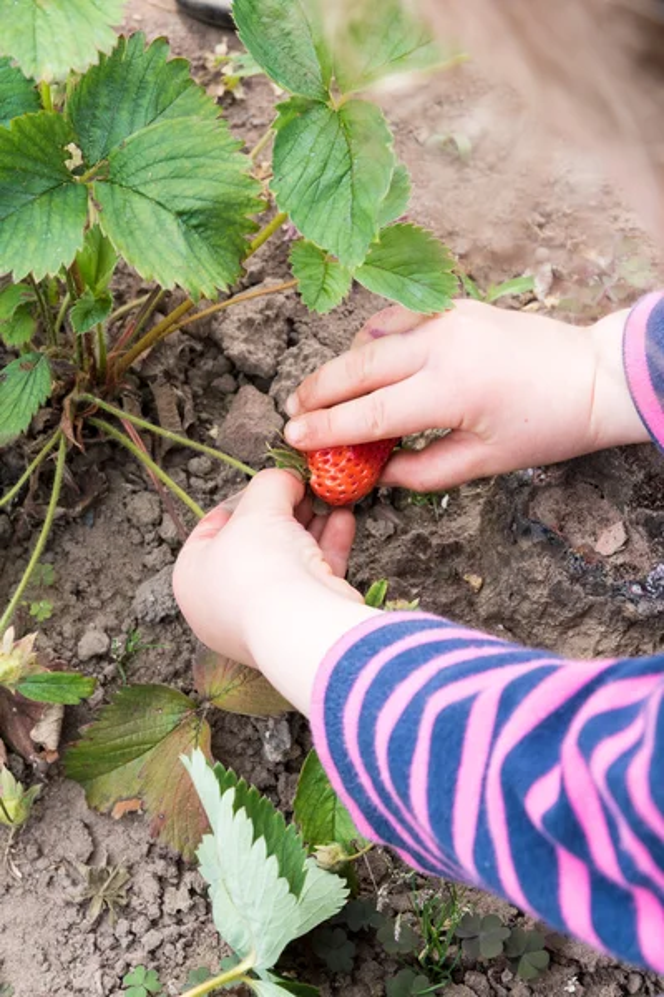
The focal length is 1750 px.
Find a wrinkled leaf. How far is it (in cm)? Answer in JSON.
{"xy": [180, 205], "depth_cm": 50.8}
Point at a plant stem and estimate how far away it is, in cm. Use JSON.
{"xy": [168, 434], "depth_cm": 58.6}
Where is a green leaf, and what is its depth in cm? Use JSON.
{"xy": [254, 878], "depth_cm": 48.0}
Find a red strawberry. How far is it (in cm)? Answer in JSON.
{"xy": [347, 471], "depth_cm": 53.7}
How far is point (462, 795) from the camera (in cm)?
44.4
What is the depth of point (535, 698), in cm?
44.3
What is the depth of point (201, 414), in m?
0.628
